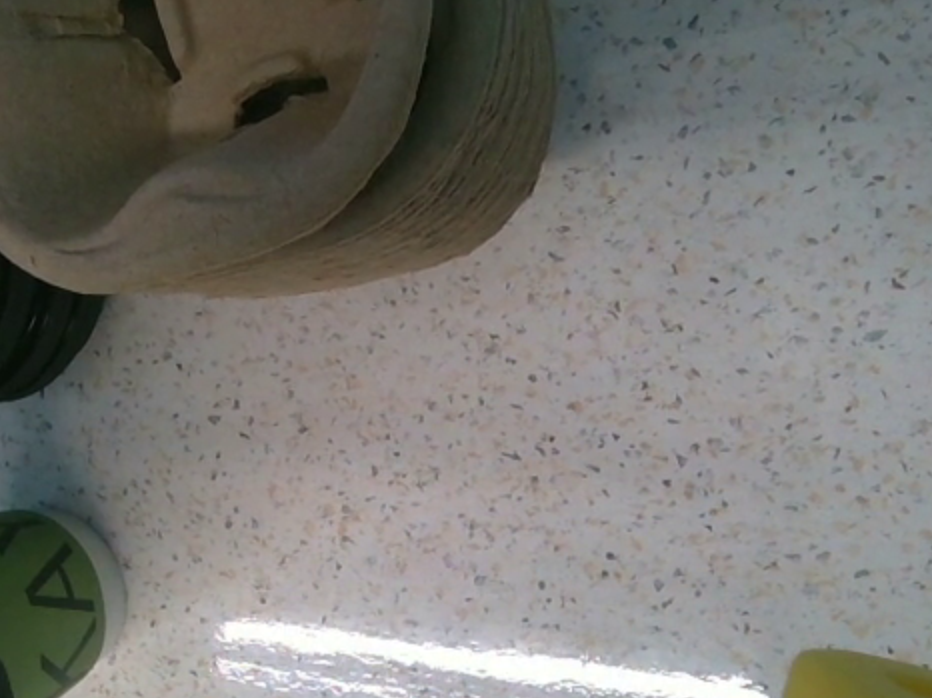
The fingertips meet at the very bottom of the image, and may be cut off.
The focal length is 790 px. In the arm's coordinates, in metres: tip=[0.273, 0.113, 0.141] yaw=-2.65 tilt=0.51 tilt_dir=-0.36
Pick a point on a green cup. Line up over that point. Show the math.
Green cup: pixel (19, 587)
Where the gripper would land: (553, 486)
Gap right in the picture ≈ -0.150 m
Gap up in the picture ≈ -0.031 m
Picture right, in the arm's axes = (cos(yaw), sin(yaw)) = (cos(-2.65), sin(-2.65)) = (-0.882, -0.472)
Picture up, in the arm's axes = (-sin(yaw), cos(yaw)) = (0.472, -0.882)
Move = gap right · picture right + gap up · picture up = -0.150 · (-0.882, -0.472) + (-0.031) · (0.472, -0.882) = (0.118, 0.098) m
New position = tip + move = (0.273, 0.113) + (0.118, 0.098) = (0.391, 0.211) m
Distance to move = √(0.118² + 0.098²) = 0.153 m
Lined up before the move (within 0.02 m)? 0.153 ≥ 0.02, so no
